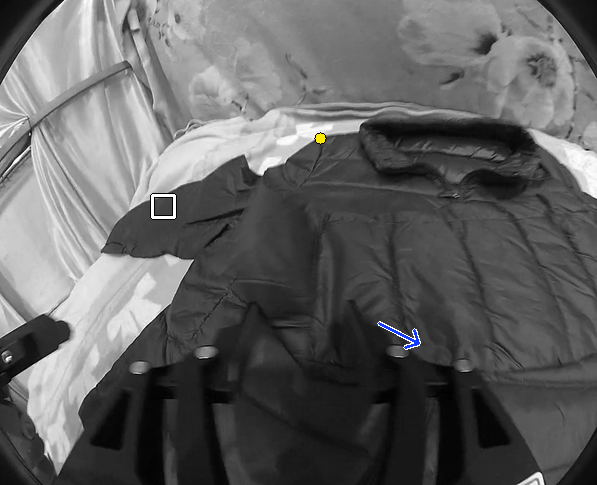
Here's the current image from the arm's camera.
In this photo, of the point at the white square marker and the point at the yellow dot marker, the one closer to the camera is the point at the yellow dot marker.
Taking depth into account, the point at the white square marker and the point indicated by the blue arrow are 47.8 centimeters apart.
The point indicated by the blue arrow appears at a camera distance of 12.1 centimeters.
